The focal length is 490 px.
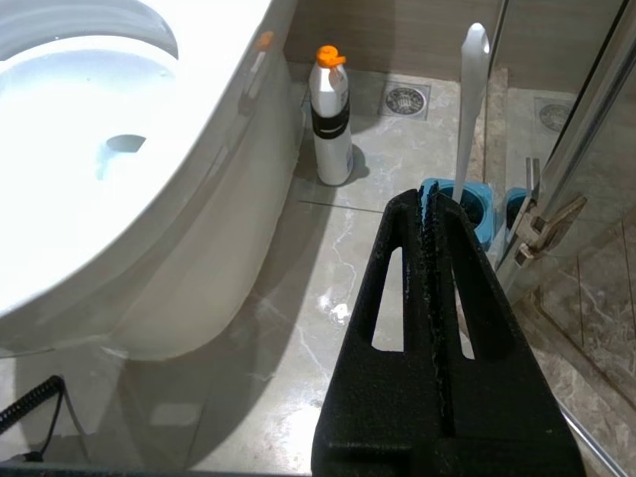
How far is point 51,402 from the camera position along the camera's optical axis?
771 mm

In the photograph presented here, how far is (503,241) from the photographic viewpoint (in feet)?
1.90

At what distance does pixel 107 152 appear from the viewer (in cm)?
68.9

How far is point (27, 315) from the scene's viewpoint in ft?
1.26

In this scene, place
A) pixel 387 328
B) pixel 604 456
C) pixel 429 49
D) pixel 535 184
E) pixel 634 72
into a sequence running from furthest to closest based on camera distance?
pixel 429 49
pixel 387 328
pixel 604 456
pixel 535 184
pixel 634 72

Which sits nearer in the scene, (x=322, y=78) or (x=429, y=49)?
(x=322, y=78)

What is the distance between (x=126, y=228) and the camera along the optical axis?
401mm

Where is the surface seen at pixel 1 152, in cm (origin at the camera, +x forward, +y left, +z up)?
(61.0, 37.0, 10.2)

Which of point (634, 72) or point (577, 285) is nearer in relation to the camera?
point (634, 72)

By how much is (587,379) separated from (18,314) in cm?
66.7

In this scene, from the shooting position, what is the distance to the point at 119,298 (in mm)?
476

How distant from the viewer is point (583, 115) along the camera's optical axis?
12.94 inches

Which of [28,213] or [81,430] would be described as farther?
[81,430]

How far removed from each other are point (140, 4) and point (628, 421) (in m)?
0.80

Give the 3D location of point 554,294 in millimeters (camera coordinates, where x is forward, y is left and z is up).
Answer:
(742, -376, -89)

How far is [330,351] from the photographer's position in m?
0.75

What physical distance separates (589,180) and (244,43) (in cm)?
35.7

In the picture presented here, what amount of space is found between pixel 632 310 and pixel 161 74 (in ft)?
2.48

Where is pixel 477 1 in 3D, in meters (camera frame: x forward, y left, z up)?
(0.854, -0.289, 0.433)

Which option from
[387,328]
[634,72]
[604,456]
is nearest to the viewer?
[634,72]

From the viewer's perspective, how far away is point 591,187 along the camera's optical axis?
0.40 m

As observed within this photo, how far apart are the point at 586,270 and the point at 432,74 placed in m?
0.52

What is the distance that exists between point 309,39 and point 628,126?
811mm
